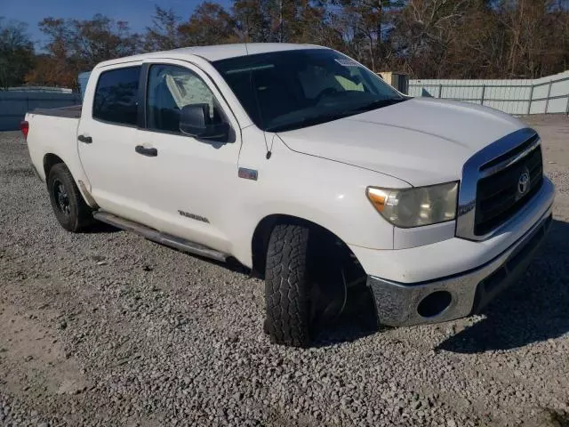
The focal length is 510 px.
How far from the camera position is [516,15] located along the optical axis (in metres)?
27.3

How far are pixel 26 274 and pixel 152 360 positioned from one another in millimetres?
2176

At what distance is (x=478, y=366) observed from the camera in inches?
117

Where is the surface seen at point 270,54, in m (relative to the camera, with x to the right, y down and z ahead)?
(-0.11, -1.24, 4.00)

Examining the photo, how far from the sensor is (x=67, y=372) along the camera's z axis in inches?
124

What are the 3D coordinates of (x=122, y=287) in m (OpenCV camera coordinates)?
(-1.36, 0.62, 4.29)

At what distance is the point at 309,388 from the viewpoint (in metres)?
2.88

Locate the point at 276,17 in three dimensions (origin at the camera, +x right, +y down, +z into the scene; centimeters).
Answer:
(-54, -1395, 3638)

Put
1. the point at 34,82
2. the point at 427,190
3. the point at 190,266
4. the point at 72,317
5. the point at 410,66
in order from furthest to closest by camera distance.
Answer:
the point at 34,82 > the point at 410,66 > the point at 190,266 > the point at 72,317 > the point at 427,190

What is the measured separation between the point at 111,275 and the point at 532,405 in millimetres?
3454

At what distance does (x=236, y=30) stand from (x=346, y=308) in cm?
4049

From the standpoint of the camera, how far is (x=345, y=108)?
3.67 meters

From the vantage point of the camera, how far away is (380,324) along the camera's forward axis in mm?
2873

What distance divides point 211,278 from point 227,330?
915 millimetres

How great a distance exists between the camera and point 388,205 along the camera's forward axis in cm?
261

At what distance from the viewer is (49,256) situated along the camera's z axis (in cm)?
511

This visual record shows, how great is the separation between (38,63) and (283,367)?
55483mm

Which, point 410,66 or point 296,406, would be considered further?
point 410,66

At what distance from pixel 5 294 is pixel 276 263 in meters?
2.67

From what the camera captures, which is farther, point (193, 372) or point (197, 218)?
point (197, 218)

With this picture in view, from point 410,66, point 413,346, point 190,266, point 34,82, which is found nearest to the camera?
point 413,346

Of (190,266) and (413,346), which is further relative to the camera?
(190,266)

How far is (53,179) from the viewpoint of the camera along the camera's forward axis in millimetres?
5637
